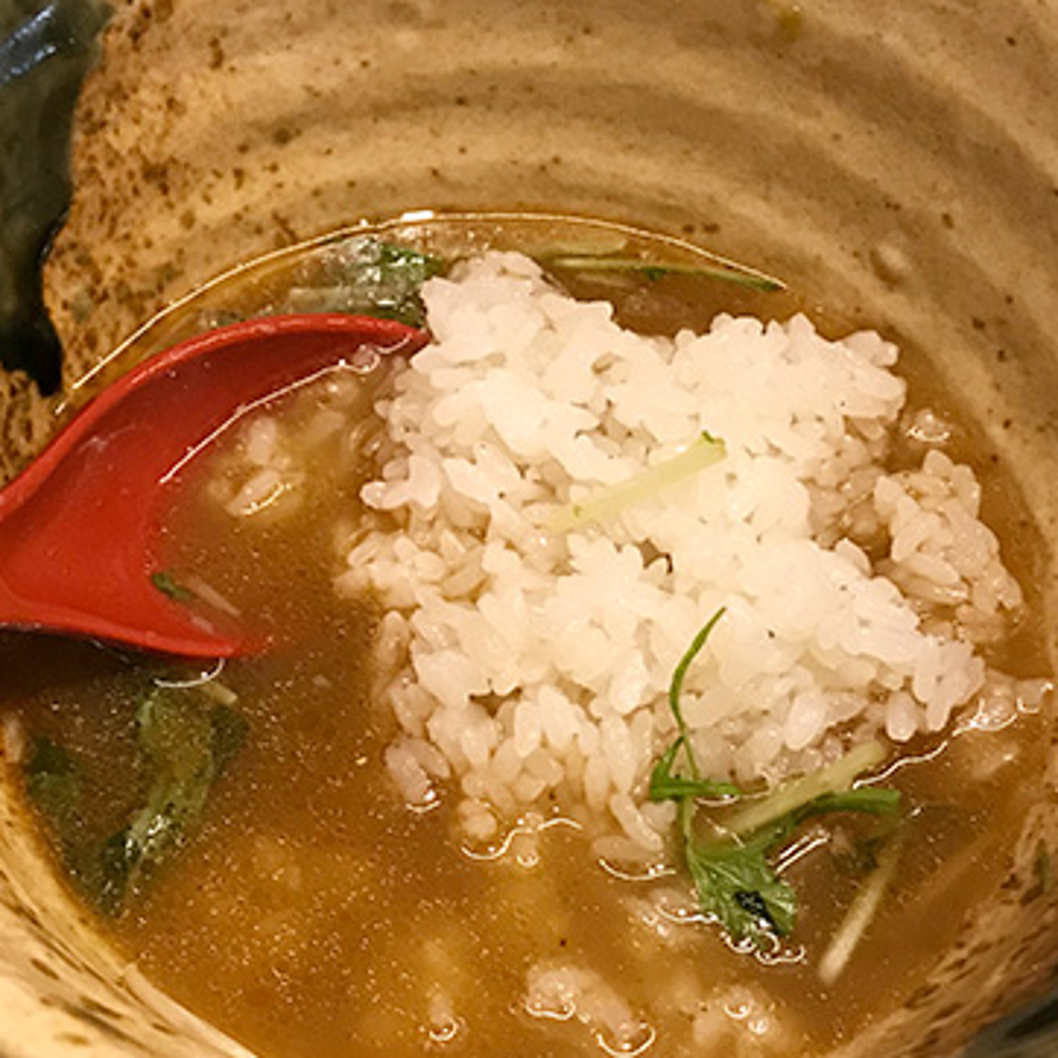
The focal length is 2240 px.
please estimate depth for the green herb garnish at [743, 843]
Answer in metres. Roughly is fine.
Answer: Around 0.26 metres.
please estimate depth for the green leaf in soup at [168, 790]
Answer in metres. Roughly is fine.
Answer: Around 0.26 metres.
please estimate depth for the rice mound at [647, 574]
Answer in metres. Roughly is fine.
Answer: Around 0.28 metres.
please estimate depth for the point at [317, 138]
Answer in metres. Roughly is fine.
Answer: Around 0.30 metres.
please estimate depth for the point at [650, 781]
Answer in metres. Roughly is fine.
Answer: Around 0.26 metres.
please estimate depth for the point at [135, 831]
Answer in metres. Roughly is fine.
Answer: Around 0.26 metres.
